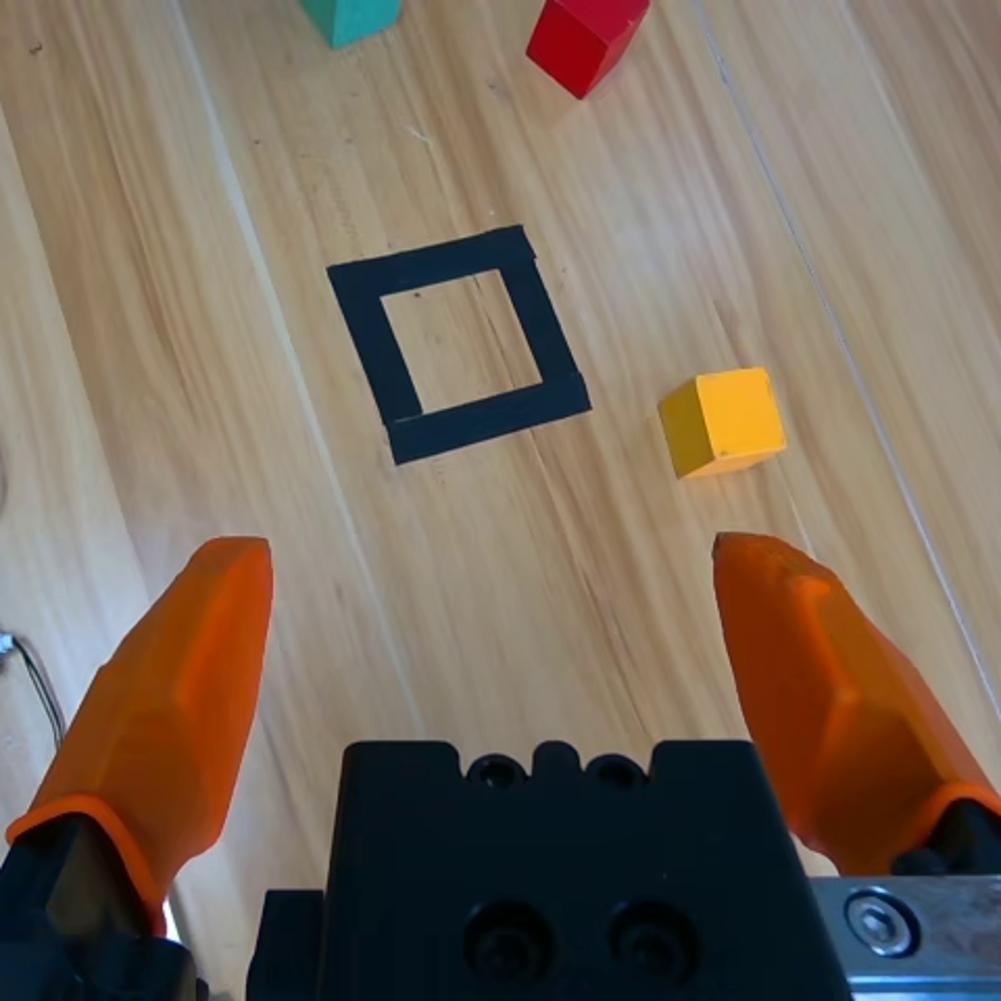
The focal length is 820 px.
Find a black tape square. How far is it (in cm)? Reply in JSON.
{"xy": [418, 436], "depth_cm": 38.1}
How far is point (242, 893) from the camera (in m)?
0.328
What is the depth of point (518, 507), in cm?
38.5
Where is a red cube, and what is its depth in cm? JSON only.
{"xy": [580, 40], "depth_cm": 40.8}
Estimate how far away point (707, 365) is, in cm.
42.2
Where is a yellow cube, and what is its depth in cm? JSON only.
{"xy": [720, 422], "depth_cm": 37.2}
